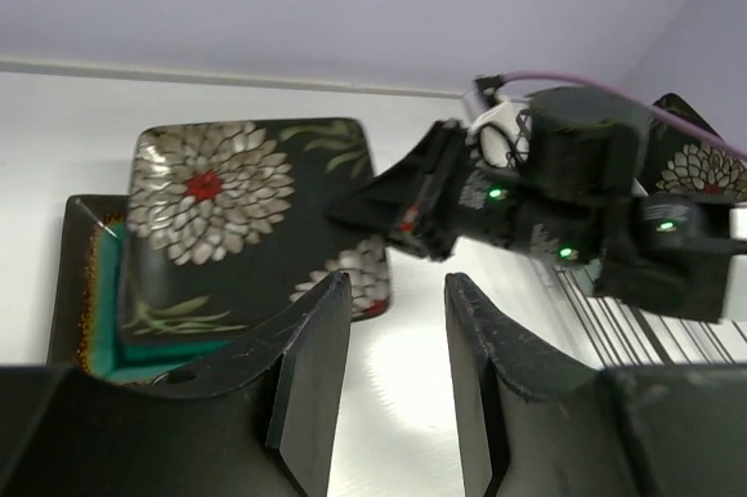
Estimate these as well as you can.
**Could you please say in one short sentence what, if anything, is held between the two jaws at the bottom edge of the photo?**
Nothing is held between those two jaws.

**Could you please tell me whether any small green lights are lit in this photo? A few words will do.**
Yes, there are.

**Teleop check — nudging the hand 0.07m forward, would it still be short of the flower plate located at (245, 219)?**
yes

**Would you say the teal plate located at (92, 296) is less than 0.2m from the gripper's fingertips?**
no

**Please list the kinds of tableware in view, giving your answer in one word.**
Plates

